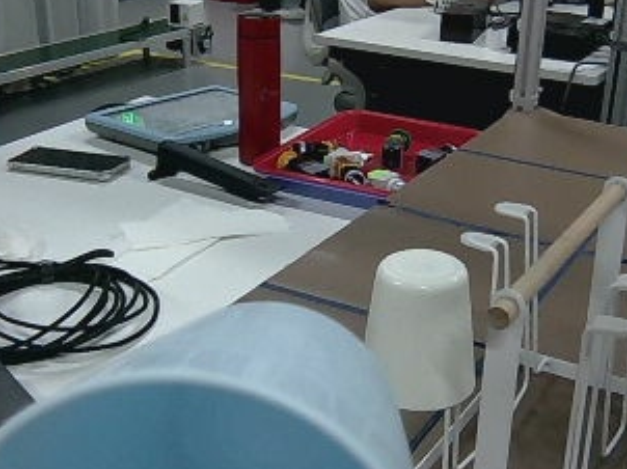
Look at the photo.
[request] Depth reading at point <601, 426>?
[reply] 71.7 cm.
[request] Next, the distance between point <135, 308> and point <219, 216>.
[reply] 26.3 cm.
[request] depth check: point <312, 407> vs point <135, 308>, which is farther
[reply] Point <135, 308>.
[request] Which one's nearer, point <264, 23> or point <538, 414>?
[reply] Point <538, 414>.
